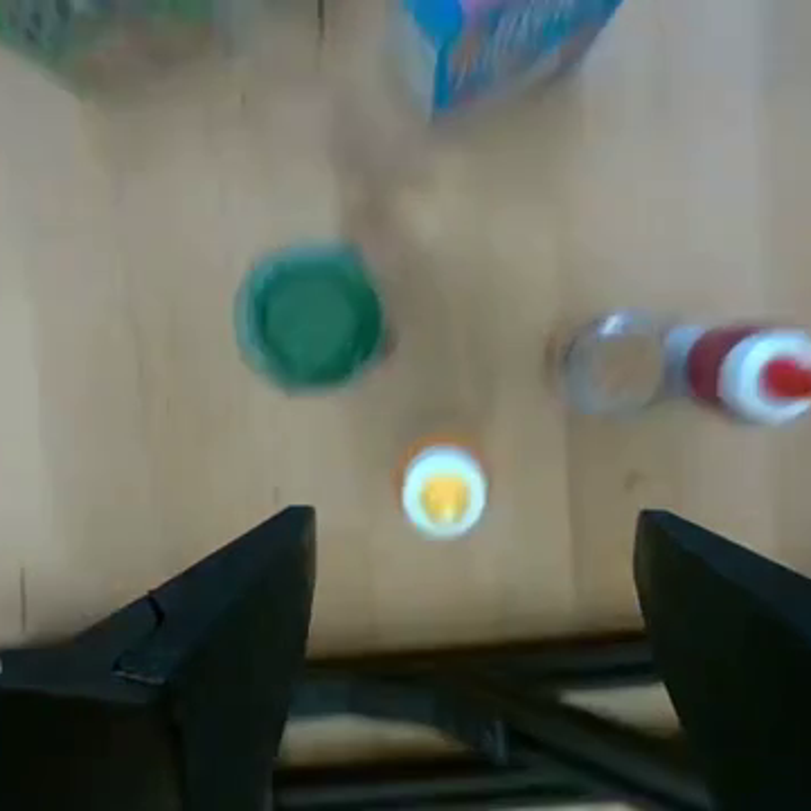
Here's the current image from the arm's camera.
Compared with the fingertips, the green-lidded jar at pixel <312, 327> sits off to the side by 0.04 metres to the left.
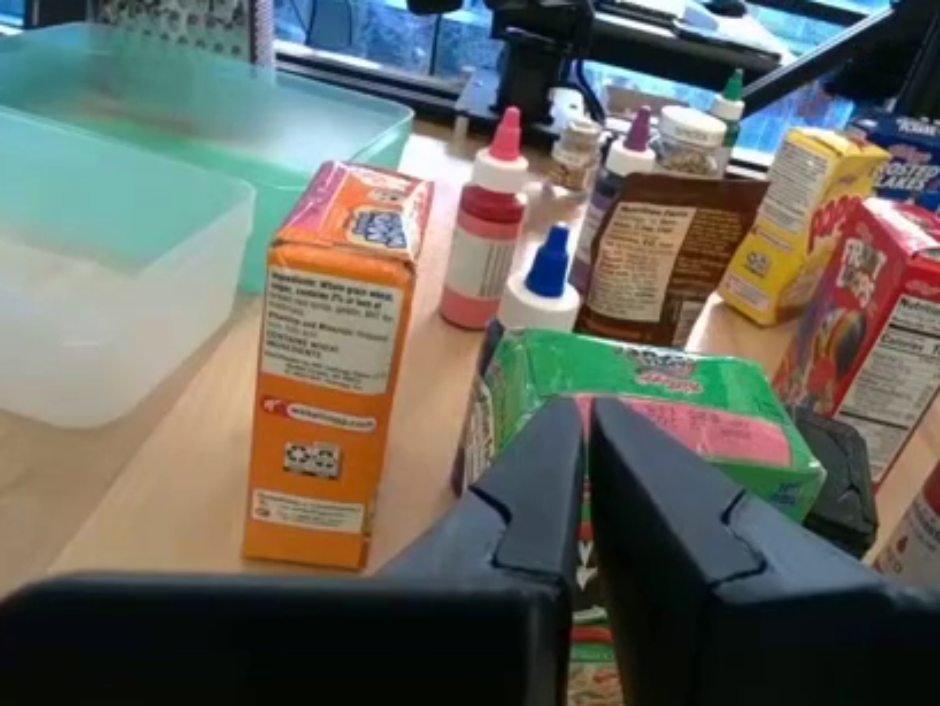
Compared with the fingertips, the green packet at pixel <704, 396> sits off to the side by 0.03 metres to the right.
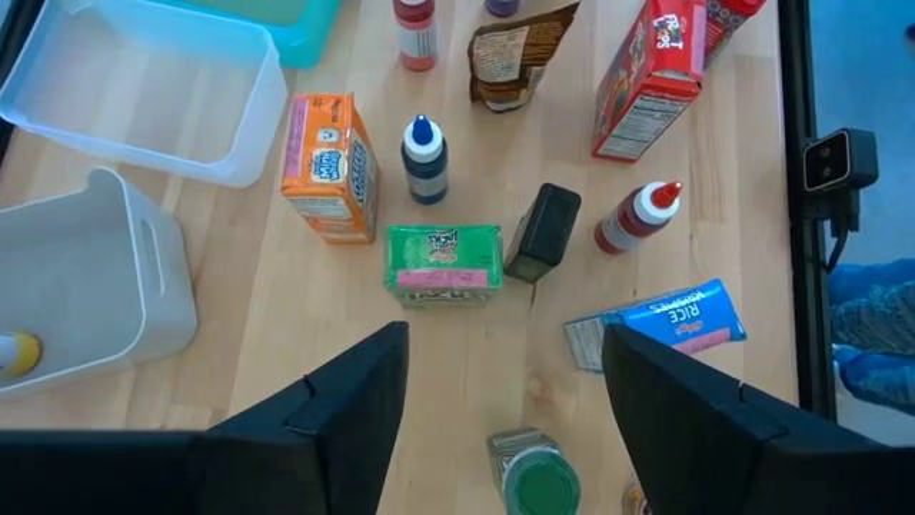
Compared with the fingertips, the white bin at pixel <96, 293> sits off to the side by 0.32 metres to the left.
